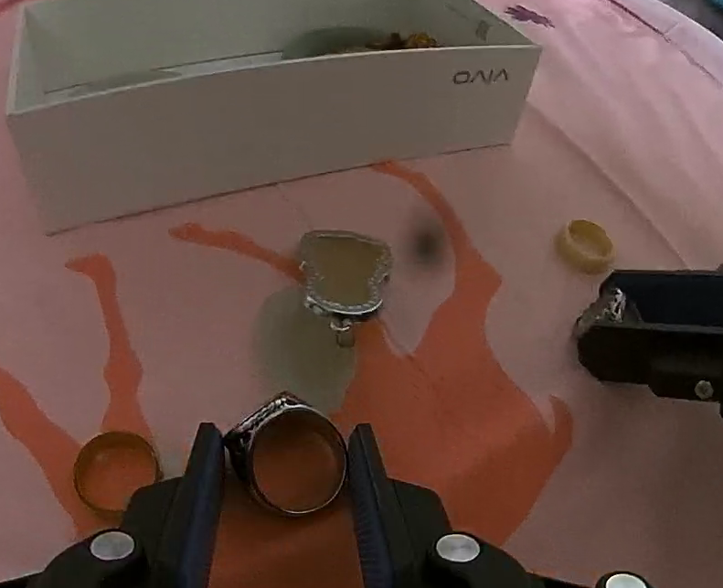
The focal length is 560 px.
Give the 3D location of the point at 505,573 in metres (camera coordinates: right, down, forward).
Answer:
(0.022, 0.040, 0.073)

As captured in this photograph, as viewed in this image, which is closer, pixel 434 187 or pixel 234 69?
pixel 234 69

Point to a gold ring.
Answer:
[115,468]

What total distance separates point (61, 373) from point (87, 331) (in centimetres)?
1.5

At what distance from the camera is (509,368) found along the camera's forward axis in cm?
15.3

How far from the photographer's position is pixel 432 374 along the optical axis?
149 mm

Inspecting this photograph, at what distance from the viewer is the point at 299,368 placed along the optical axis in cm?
14.4

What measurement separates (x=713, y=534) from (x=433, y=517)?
103 mm

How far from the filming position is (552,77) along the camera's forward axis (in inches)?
10.68

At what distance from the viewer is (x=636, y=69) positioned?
31.0 cm

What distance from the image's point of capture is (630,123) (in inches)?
10.10

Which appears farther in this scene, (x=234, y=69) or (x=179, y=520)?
(x=234, y=69)

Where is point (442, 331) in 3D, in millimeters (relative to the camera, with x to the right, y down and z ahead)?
(23, 11, 158)

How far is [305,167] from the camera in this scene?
7.37 inches

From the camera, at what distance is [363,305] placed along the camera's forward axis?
0.141 metres

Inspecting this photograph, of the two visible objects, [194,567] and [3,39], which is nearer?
[194,567]

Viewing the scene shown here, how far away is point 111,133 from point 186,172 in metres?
0.029

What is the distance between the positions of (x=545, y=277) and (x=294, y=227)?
8.3 cm

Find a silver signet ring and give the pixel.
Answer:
(274, 411)
